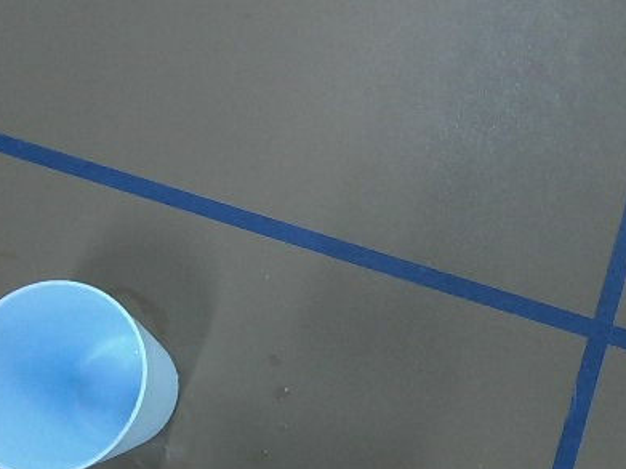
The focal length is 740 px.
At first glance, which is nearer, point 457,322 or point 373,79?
point 457,322

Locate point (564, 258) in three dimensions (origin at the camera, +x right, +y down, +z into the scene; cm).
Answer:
(12.8, 1.2, 36.7)

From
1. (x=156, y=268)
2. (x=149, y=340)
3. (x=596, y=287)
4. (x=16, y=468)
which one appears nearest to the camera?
(x=16, y=468)

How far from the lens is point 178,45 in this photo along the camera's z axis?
16.37 inches

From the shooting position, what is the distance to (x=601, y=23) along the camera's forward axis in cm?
39.6

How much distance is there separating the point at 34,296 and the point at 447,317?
0.623 feet

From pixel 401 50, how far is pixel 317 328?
15.6cm

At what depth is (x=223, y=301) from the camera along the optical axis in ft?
1.245

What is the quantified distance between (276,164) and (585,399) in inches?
7.79

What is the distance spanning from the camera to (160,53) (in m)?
0.416

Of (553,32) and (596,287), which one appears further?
(553,32)

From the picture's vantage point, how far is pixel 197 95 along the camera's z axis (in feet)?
1.338

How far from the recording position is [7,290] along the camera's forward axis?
1.288ft

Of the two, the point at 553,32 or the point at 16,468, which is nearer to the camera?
the point at 16,468

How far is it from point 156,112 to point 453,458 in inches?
9.34

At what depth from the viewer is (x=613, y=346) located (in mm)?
354

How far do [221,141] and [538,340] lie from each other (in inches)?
7.63

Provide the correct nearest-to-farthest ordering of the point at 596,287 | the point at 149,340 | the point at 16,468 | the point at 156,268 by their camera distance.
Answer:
the point at 16,468
the point at 149,340
the point at 596,287
the point at 156,268

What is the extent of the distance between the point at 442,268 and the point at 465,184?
0.150 ft

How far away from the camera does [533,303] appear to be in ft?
1.192

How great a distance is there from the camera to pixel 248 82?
1.335 feet

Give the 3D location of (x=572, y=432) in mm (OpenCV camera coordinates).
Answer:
(127, 97, 346)

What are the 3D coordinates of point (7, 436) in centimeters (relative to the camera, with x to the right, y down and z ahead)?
(-12.7, 8.5, 31.5)
